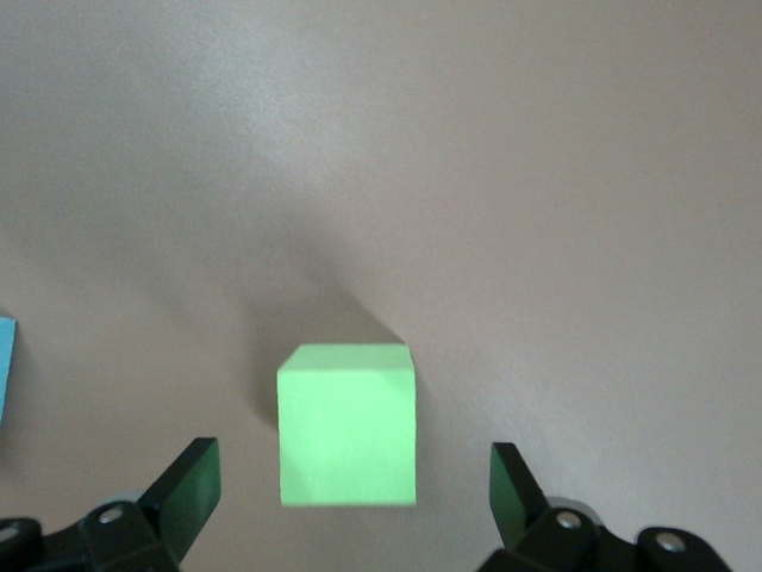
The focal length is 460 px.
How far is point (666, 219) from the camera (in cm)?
26.5
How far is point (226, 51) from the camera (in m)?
0.245
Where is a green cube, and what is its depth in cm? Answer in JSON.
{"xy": [348, 423], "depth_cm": 20.0}
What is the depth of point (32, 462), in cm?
25.2
